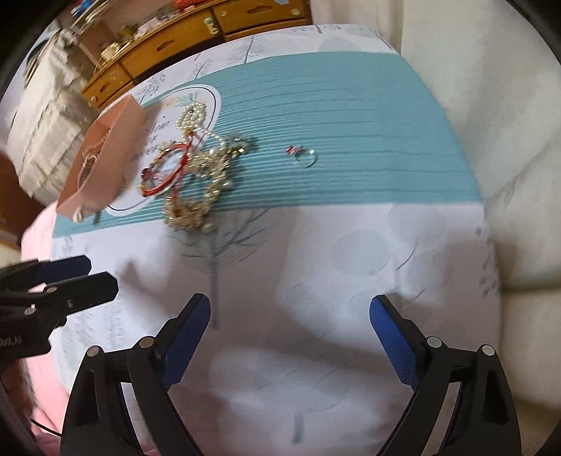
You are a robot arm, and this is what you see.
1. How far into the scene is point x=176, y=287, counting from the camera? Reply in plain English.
Roughly 13.2 cm.
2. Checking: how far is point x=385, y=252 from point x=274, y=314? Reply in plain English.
Straight line: 7.2 cm.
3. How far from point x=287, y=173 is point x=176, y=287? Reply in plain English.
Roughly 10.9 cm in a straight line.
